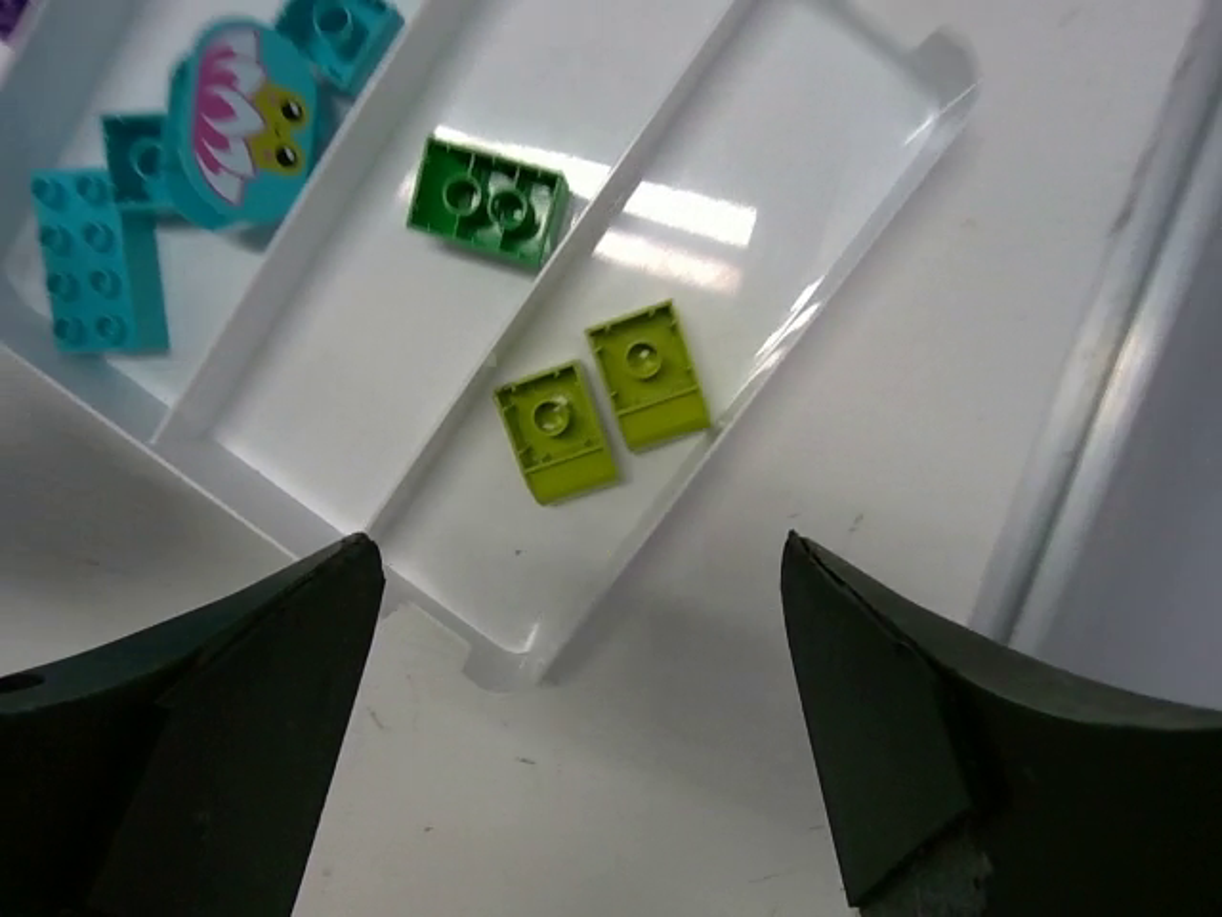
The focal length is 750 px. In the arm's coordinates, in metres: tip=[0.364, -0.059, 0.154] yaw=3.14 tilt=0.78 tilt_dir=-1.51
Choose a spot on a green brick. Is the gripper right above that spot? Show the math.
Green brick: pixel (493, 205)
Spot straight below the gripper: (617, 479)
Gap right in the picture: about -0.043 m
Gap up in the picture: about 0.095 m
Picture right, in the arm's axes = (cos(yaw), sin(yaw)) = (cos(3.14), sin(3.14)) = (-1.000, 0.002)
Picture up, in the arm's axes = (-sin(yaw), cos(yaw)) = (-0.002, -1.000)
Move = gap right * picture right + gap up * picture up = -0.043 * (-1.000, 0.002) + 0.095 * (-0.002, -1.000) = (0.043, -0.095) m
Target = tip + move = (0.364, -0.059) + (0.043, -0.095) = (0.407, -0.154) m
Distance to move = sqrt(0.043^2 + (-0.095)^2) = 0.104 m
Lined up (within 0.02 m)? 0.104 >= 0.02, so no
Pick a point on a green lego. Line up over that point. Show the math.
Green lego: pixel (548, 411)
Spot straight below the gripper: (617, 479)
Gap right in the picture: about -0.025 m
Gap up in the picture: about 0.024 m
Picture right, in the arm's axes = (cos(yaw), sin(yaw)) = (cos(3.14), sin(3.14)) = (-1.000, 0.002)
Picture up, in the arm's axes = (-sin(yaw), cos(yaw)) = (-0.002, -1.000)
Move = gap right * picture right + gap up * picture up = -0.025 * (-1.000, 0.002) + 0.024 * (-0.002, -1.000) = (0.025, -0.024) m
Target = tip + move = (0.364, -0.059) + (0.025, -0.024) = (0.389, -0.083) m
Distance to move = sqrt(0.025^2 + (-0.024)^2) = 0.035 m
Lined up before moving (within 0.02 m)? 0.035 >= 0.02, so no
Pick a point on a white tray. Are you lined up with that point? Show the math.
White tray: pixel (739, 142)
Spot straight below the gripper: (617, 479)
Gap right in the picture: about 0.042 m
Gap up in the picture: about 0.120 m
Picture right, in the arm's axes = (cos(yaw), sin(yaw)) = (cos(3.14), sin(3.14)) = (-1.000, 0.002)
Picture up, in the arm's axes = (-sin(yaw), cos(yaw)) = (-0.002, -1.000)
Move = gap right * picture right + gap up * picture up = 0.042 * (-1.000, 0.002) + 0.120 * (-0.002, -1.000) = (-0.042, -0.120) m
Target = tip + move = (0.364, -0.059) + (-0.042, -0.120) = (0.322, -0.179) m
Distance to move = sqrt((-0.042)^2 + (-0.120)^2) = 0.127 m
Lined up (within 0.02 m)? 0.127 >= 0.02, so no
